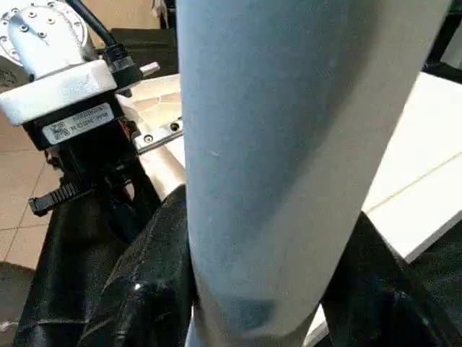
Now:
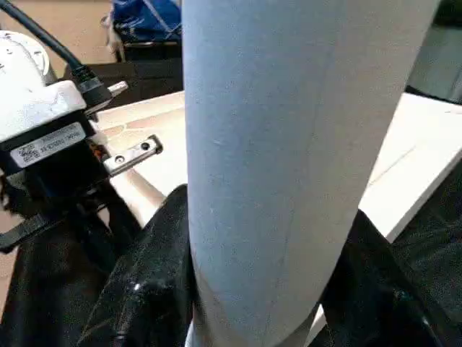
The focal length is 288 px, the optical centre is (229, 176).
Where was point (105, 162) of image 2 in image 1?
[134, 139]
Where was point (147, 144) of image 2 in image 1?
[177, 125]
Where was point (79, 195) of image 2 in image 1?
[108, 170]
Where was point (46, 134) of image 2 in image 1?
[77, 112]
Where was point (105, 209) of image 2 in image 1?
[131, 185]
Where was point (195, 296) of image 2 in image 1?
on the gripper
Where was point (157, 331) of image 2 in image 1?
on the gripper
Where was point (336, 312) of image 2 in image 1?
on the gripper
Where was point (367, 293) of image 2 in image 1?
on the gripper
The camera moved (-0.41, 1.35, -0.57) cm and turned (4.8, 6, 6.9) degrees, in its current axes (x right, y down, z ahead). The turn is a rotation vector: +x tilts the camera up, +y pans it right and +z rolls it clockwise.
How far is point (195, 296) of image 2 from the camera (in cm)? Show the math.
In image 1: it moves with the camera, so can't triangulate
Depth by eye ≈ 7.5 cm
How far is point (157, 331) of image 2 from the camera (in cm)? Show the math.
In image 1: it moves with the camera, so can't triangulate
Depth by eye ≈ 6.2 cm
